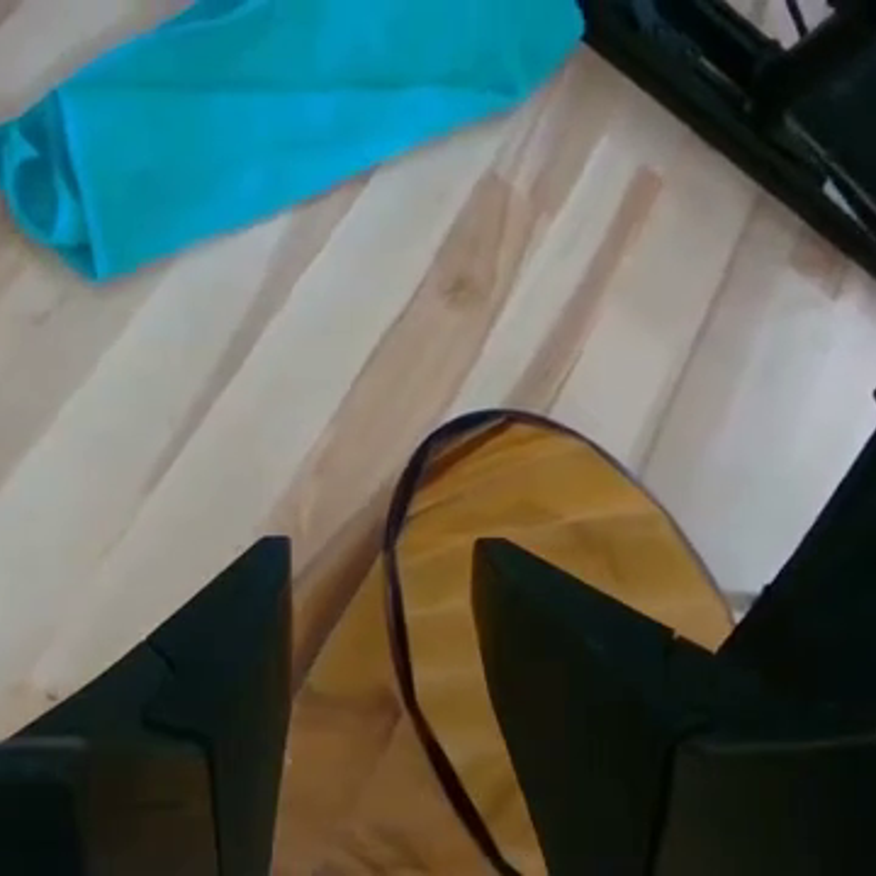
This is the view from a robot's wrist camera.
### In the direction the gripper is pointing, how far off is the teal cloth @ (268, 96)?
282 millimeters more.

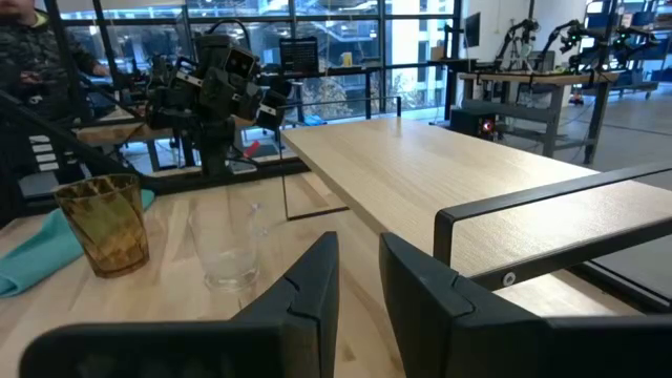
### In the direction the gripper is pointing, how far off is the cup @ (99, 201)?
260 millimeters more.

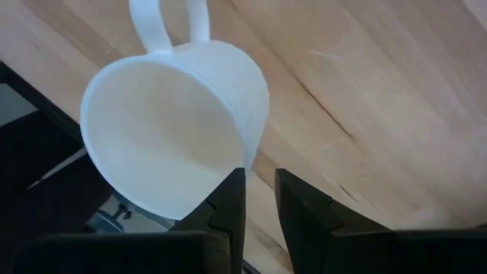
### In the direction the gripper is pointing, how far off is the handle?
16 millimeters more.

